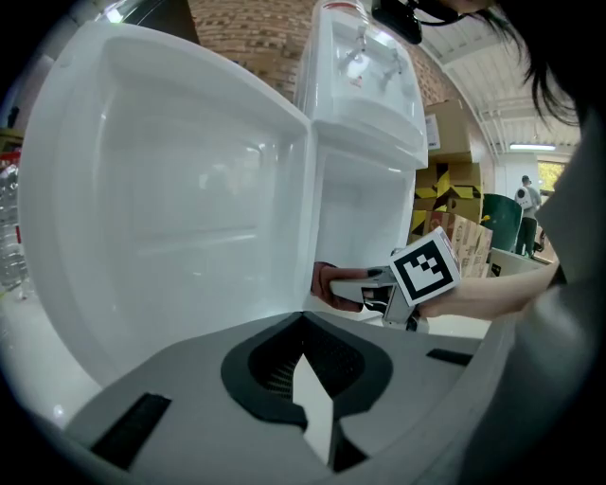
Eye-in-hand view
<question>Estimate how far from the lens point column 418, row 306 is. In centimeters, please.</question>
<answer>15.2</answer>
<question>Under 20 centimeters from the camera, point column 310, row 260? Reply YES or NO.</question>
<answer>NO</answer>
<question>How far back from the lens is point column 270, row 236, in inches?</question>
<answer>8.4</answer>
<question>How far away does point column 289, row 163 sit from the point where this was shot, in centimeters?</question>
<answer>19.8</answer>
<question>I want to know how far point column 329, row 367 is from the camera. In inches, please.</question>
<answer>2.8</answer>
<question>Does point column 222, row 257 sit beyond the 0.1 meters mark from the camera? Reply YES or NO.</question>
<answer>YES</answer>
